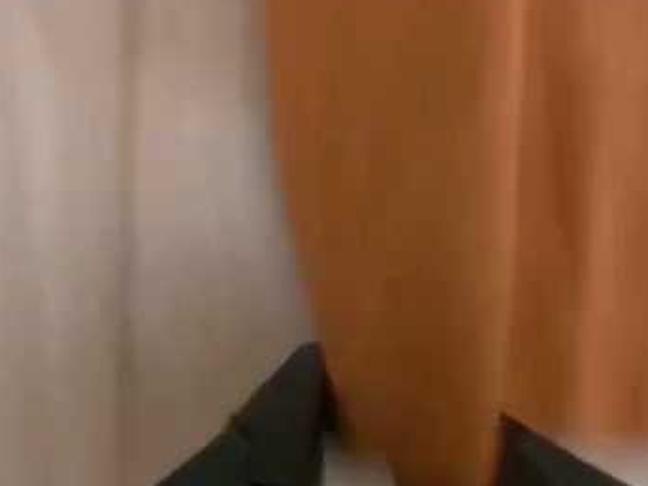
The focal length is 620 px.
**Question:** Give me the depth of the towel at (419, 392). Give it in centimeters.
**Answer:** Approx. 8.8 centimeters.

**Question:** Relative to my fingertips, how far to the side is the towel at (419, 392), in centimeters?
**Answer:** 0.7 centimeters right.

